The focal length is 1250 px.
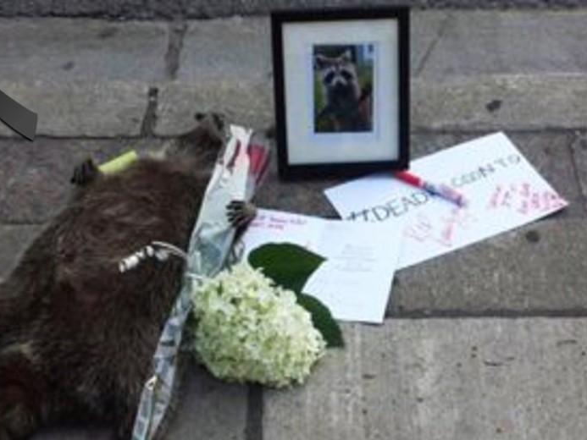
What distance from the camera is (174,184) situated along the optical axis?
112 inches

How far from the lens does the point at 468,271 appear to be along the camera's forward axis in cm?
286

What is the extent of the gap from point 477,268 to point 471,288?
69 millimetres

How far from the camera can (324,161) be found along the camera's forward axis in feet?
10.2

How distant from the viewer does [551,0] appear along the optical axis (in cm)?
405

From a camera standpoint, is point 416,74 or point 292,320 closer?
point 292,320

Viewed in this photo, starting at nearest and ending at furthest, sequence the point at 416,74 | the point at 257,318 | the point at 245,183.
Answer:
the point at 257,318 < the point at 245,183 < the point at 416,74

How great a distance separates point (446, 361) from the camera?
2.63m

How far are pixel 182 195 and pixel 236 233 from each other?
0.16 m

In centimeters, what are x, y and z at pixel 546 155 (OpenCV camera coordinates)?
(66, -17, 323)

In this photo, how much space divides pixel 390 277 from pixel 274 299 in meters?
0.39

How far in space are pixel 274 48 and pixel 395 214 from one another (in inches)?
19.3

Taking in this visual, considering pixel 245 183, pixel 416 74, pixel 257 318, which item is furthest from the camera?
pixel 416 74

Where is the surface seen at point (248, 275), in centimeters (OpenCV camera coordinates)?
(-9, 11, 258)

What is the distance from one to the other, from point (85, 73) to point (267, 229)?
103cm

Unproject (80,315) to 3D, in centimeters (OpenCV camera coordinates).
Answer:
(-43, 19, 251)

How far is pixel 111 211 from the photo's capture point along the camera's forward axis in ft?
8.93

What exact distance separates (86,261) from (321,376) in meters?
0.54

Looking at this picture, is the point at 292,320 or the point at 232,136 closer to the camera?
the point at 292,320

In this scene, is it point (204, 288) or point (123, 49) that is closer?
point (204, 288)

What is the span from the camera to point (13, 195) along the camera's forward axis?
10.2 ft

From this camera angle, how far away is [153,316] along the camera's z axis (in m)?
2.55

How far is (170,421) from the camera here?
2515mm
